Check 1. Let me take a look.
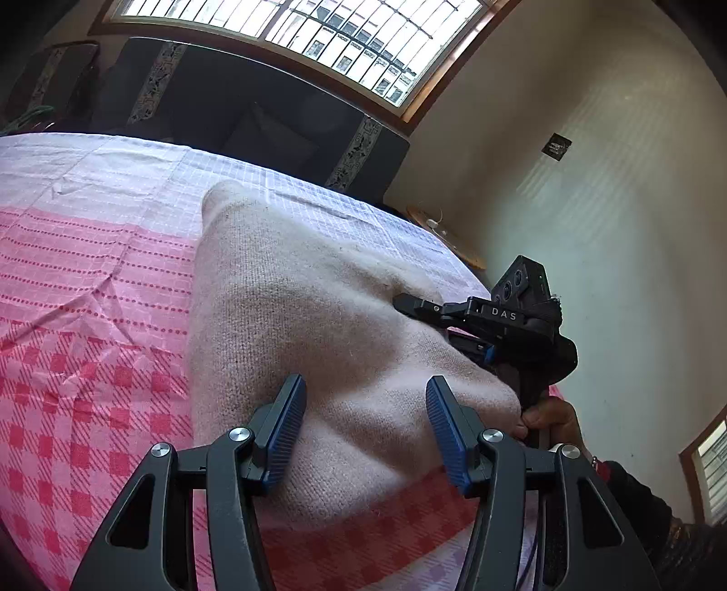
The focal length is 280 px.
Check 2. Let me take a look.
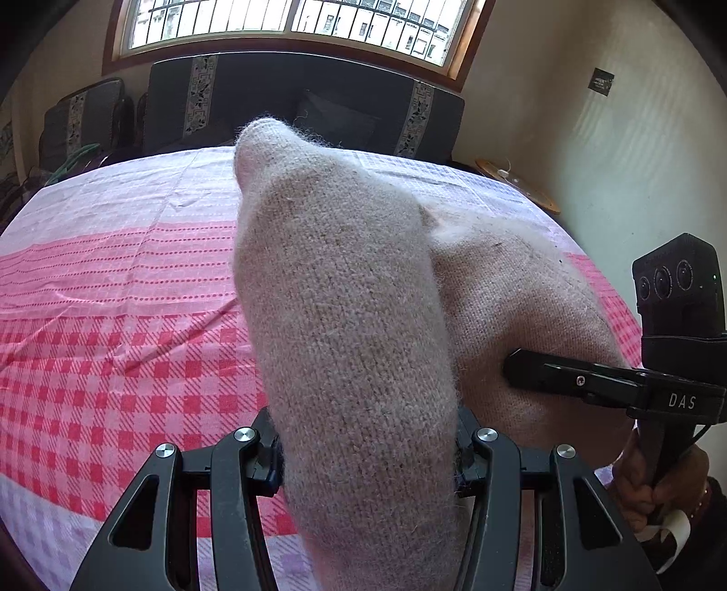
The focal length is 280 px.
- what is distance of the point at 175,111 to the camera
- 30.6 in
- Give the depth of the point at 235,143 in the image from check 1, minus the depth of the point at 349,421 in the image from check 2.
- 31.2 in
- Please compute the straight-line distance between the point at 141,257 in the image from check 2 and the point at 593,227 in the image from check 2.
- 73.4 in
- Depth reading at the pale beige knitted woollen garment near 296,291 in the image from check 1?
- 5.5 in
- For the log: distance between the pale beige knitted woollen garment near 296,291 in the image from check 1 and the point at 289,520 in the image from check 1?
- 4.3 in
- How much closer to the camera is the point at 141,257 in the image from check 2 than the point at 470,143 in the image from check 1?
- 51.7 in
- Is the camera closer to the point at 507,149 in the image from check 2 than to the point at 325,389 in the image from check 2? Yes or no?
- No
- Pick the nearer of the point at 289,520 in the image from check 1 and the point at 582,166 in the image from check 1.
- The point at 289,520 in the image from check 1
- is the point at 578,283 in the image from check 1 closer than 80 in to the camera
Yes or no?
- Yes
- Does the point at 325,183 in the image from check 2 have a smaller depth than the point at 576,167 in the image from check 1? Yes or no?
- Yes
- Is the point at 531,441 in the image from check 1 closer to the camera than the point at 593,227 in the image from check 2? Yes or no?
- Yes
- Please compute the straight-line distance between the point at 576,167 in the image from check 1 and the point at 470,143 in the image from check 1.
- 28.8 in
